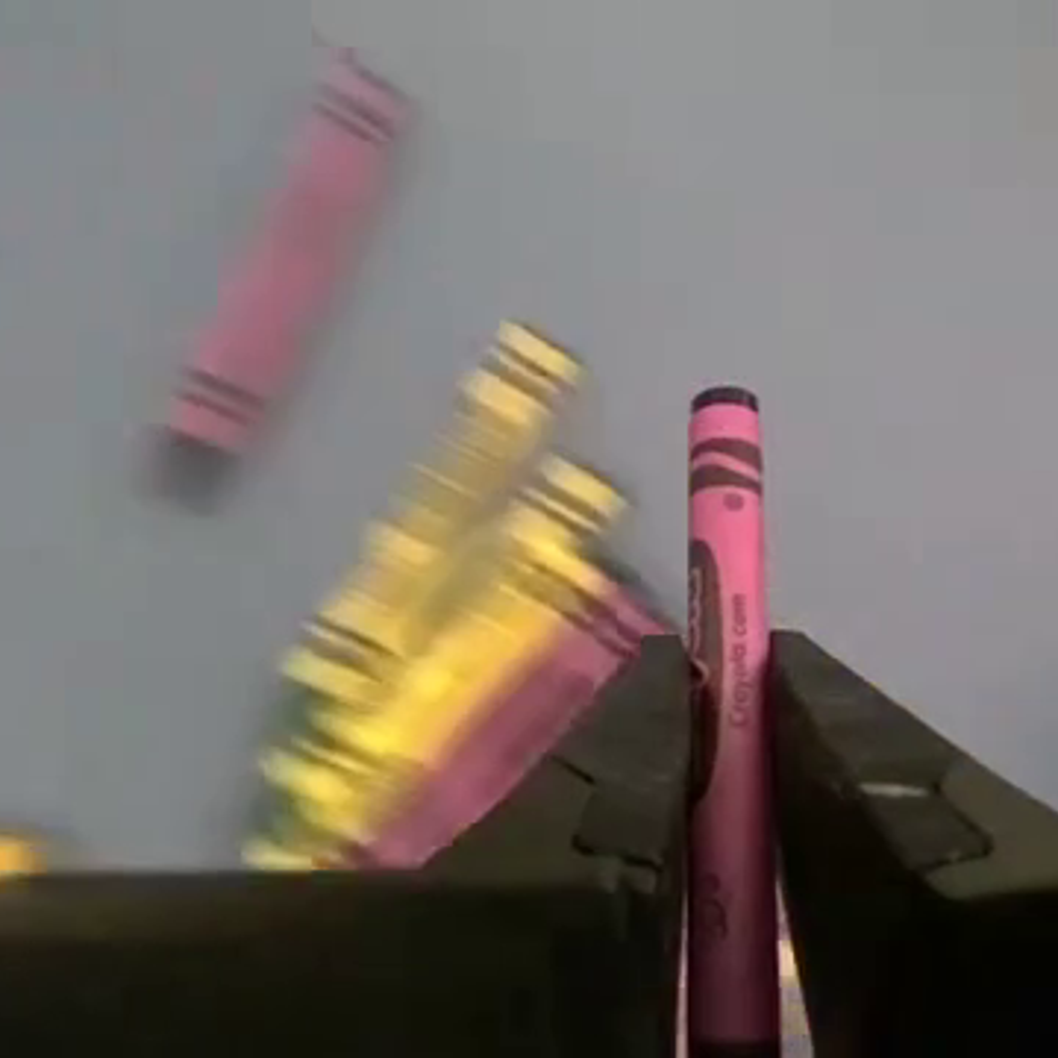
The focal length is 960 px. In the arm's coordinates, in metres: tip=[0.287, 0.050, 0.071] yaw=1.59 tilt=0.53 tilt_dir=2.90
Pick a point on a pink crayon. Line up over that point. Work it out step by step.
Pink crayon: at (724, 615)
Spot straight below the gripper: (633, 678)
Offset right in the picture ≈ -0.004 m
Offset up in the picture ≈ 0.007 m
Picture right, in the arm's axes = (cos(yaw), sin(yaw)) = (cos(1.59), sin(1.59)) = (-0.019, 1.000)
Picture up, in the arm's axes = (-sin(yaw), cos(yaw)) = (-1.000, -0.019)
Move = offset right × picture right + offset up × picture up = -0.004 × (-0.019, 1.000) + 0.007 × (-1.000, -0.019) = (-0.007, -0.004) m
Goal = tip + move = (0.287, 0.050) + (-0.007, -0.004) = (0.280, 0.046) m
Distance to move = √((-0.007)² + (-0.004)²) = 0.008 m
Lined up to begin with (within 0.02 m)? 0.008 < 0.02, so yes
